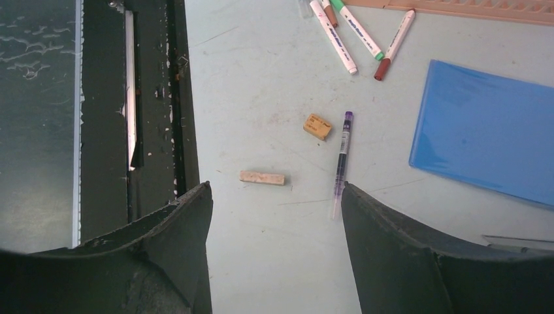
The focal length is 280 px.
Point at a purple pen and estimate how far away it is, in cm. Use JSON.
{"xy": [349, 116], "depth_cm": 36.9}
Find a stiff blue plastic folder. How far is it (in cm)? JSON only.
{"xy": [483, 137], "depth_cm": 36.7}
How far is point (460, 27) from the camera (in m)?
0.407
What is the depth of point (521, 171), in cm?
35.6
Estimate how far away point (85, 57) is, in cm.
38.6
